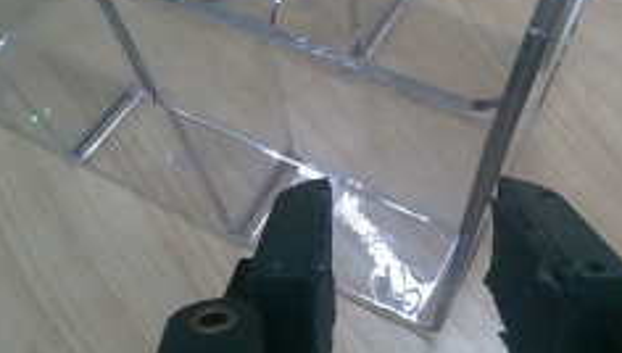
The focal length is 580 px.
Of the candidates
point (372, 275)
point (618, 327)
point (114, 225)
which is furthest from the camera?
point (114, 225)

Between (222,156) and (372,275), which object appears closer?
(372,275)

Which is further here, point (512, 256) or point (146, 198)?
point (146, 198)

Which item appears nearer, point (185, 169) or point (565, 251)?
point (565, 251)

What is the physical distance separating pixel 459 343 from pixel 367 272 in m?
0.040

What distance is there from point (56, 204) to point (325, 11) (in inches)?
5.63

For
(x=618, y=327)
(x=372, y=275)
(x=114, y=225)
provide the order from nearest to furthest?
1. (x=618, y=327)
2. (x=372, y=275)
3. (x=114, y=225)

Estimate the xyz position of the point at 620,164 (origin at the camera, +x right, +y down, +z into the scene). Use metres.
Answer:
(0.123, -0.005, 0.216)

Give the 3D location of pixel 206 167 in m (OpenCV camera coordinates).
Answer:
(-0.041, -0.004, 0.234)

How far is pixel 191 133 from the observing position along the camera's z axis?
243 millimetres

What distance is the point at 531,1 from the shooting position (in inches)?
10.53

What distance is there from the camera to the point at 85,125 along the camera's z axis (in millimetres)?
252

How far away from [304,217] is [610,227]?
0.158m

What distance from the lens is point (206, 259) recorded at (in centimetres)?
21.3

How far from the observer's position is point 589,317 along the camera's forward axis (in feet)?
0.231

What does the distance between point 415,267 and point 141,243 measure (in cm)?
10.2

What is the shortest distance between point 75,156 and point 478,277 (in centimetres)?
16.8

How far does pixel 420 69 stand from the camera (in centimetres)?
25.1

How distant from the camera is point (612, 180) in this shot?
0.213 meters

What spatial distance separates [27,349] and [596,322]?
19.1cm

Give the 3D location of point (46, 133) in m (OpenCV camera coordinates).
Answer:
(-0.111, -0.018, 0.252)

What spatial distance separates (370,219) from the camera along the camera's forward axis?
0.212m

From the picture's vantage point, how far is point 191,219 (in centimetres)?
22.2
